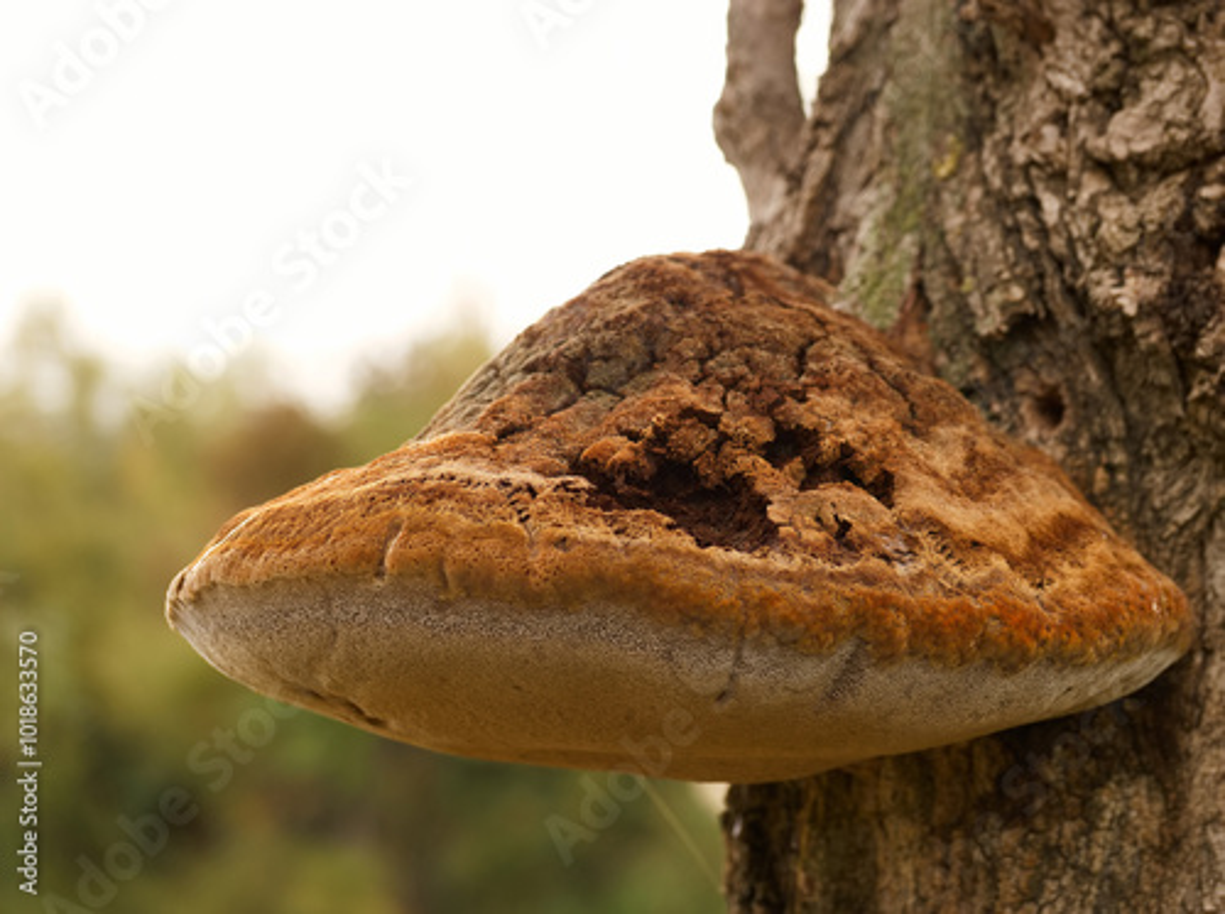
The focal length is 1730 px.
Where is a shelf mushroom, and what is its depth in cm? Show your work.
Pixel: (689, 555)
Edge pixels: (175, 584), (1130, 547)
Span in the image = √((1130 − 175)² + (584 − 547)²) = 956 px
Real span ≈ 20.0 cm
Depth = focal length × real span ÷ span in the image = 1730 × 20.0 ÷ 956 = 36.2 cm
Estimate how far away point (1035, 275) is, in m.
0.469
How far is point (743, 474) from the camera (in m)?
0.373
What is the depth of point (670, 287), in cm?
42.3
